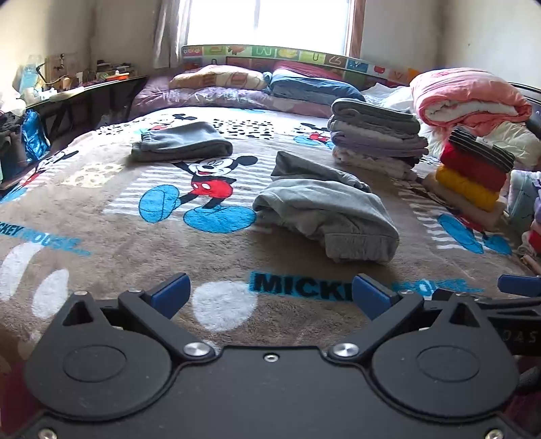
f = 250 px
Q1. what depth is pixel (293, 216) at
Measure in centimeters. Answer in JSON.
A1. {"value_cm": 33.3}

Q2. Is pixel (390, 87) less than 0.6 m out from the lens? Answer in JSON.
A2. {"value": false}

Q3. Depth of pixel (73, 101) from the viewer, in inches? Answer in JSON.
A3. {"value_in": 55.0}

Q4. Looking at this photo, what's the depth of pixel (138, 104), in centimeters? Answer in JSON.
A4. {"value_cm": 129.6}

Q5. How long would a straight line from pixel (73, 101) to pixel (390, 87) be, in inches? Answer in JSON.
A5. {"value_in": 95.1}

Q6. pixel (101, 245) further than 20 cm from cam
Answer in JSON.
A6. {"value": true}

